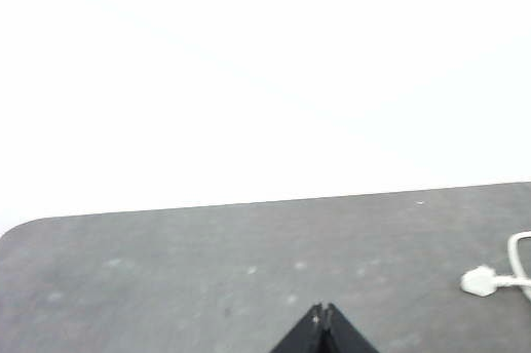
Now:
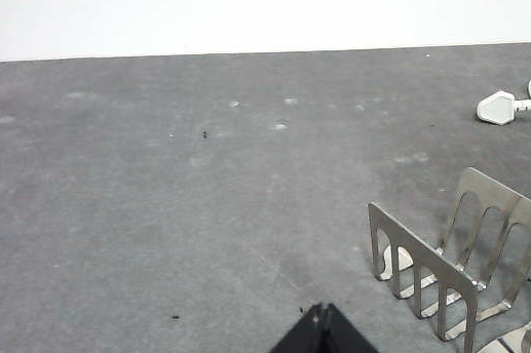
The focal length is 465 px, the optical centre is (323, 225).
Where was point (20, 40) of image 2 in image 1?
[62, 199]
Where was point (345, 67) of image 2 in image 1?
[347, 219]
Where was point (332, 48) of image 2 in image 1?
[336, 194]
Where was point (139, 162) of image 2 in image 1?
[171, 350]
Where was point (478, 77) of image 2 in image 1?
[464, 232]
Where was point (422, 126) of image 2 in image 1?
[414, 298]
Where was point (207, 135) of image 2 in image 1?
[229, 313]
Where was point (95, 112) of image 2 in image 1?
[131, 285]
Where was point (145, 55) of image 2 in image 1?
[172, 208]
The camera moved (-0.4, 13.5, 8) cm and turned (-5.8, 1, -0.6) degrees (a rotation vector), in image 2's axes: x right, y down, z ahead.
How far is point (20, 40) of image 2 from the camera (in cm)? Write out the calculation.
Same point in image 1: (62, 199)
Lens distortion: small
Without the rotation = (62, 199) rotated by (5.8, -1, 0.6) degrees = (49, 148)
Shift in y = 148 - 40 = 108 px
Pixels from centre = 148 - 225 = -77 px
Depth = (focal length * move down - pixels from centre * move ahead) / shift = (465 * 13.5 - (-77) * 8) / 108 = (6277.5 - (-616)) / 108 = 6893.5 / 108 = 63.8 cm
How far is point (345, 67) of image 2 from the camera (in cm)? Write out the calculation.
Same point in image 1: (347, 219)
Lens distortion: small
Without the rotation = (347, 219) rotated by (5.8, -1, 0.6) degrees = (339, 172)
Shift in y = 172 - 67 = 105 px
Pixels from centre = 172 - 225 = -53 px
Depth = (focal length * move down - pixels from centre * move ahead) / shift = (465 * 13.5 - (-53) * 8) / 105 = (6277.5 - (-424)) / 105 = 6701.5 / 105 = 63.8 cm
